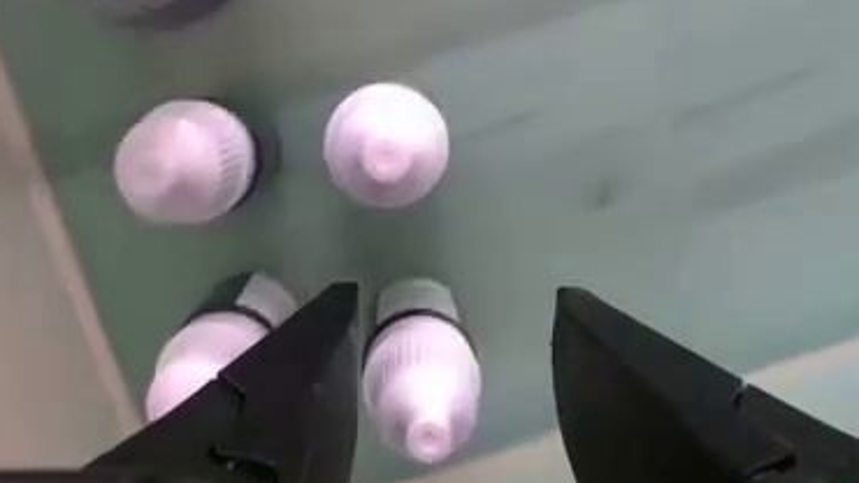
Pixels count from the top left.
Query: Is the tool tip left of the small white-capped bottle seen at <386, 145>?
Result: No.
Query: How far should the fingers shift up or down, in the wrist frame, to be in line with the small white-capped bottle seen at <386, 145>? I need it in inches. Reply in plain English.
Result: The small white-capped bottle seen at <386, 145> is 1.1 inches up.
